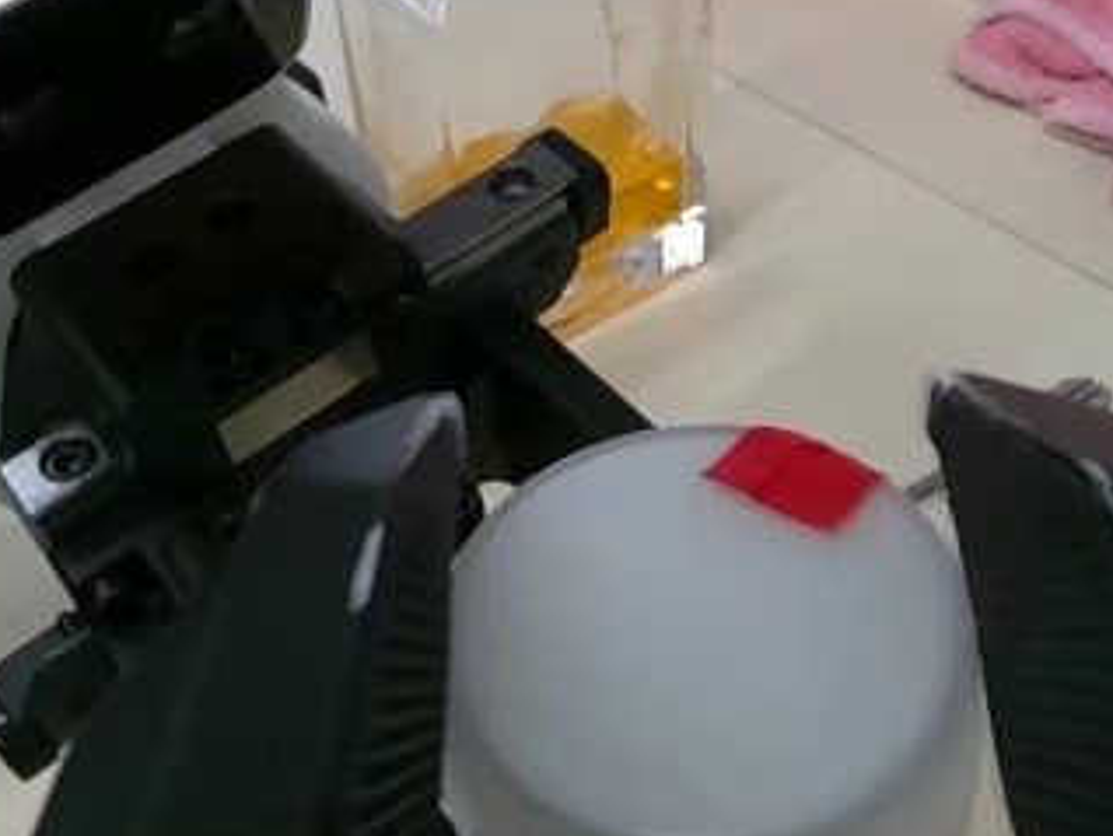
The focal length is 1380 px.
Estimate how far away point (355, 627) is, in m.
0.07
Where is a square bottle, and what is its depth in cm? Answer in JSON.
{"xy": [526, 64], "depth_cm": 35.0}
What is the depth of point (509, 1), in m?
0.34
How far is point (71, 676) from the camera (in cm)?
14.6
